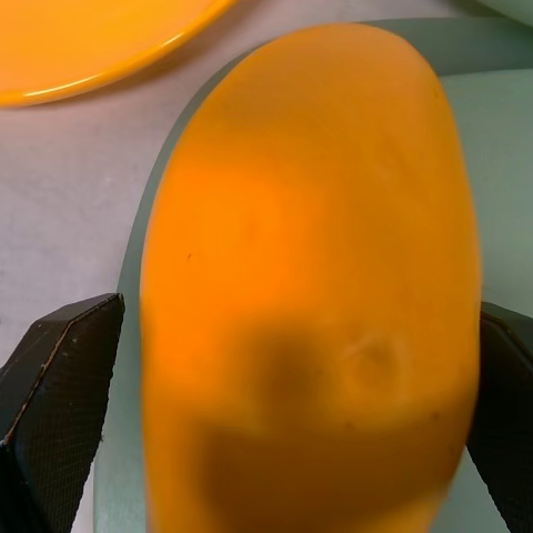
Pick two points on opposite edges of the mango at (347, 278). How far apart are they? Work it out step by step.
Real span ≈ 6.1 cm
Endpoints: (141, 278), (480, 278)
Span in pixels = 480 − 141 = 339 px
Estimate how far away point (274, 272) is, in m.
0.069
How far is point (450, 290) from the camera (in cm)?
7.0
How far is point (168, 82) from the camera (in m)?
0.144
